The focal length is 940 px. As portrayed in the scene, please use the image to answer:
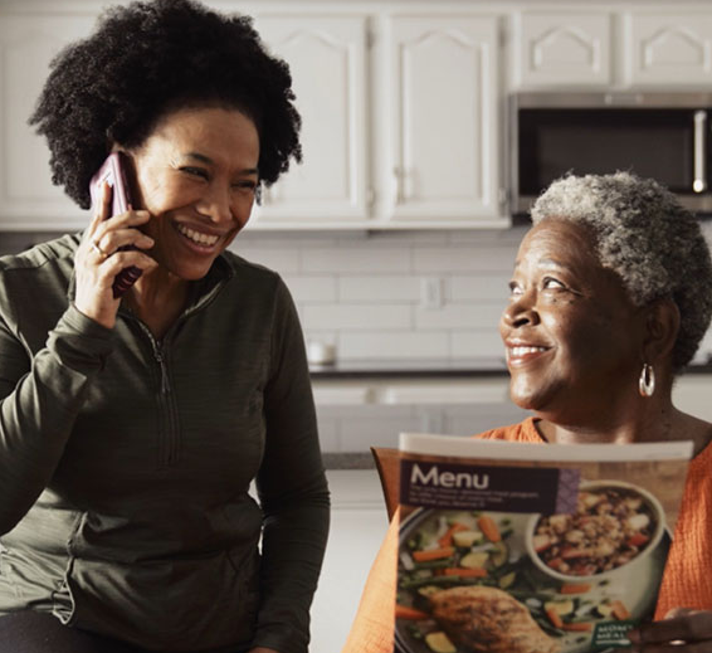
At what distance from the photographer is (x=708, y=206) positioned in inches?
142

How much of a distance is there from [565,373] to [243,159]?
1.49 ft

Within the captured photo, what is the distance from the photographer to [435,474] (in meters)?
0.72

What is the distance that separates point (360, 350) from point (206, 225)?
2.94 metres

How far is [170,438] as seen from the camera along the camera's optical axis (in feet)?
3.69

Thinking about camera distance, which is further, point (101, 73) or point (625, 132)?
point (625, 132)

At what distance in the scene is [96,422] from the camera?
1.12 m

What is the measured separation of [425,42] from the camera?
370 cm

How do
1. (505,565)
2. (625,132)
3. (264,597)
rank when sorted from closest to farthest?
(505,565)
(264,597)
(625,132)

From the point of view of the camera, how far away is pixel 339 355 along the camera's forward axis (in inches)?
158

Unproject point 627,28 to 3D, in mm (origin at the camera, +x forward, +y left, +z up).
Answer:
(3719, -1077, 1184)

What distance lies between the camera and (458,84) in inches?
146

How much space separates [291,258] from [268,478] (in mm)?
2739

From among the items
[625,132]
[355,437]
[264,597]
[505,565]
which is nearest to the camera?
[505,565]

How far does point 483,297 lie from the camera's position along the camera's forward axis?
4.06 meters

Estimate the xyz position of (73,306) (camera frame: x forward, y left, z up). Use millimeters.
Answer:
(1031, 309, 22)

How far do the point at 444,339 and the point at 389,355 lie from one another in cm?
25

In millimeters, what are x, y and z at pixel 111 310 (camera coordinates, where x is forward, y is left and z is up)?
(1030, 267, 18)

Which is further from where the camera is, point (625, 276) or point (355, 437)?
point (355, 437)

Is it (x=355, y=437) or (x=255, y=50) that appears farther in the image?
(x=355, y=437)

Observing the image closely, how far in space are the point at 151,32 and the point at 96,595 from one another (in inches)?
27.0

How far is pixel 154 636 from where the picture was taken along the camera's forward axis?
110cm

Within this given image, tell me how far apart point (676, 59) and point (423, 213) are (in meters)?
1.18
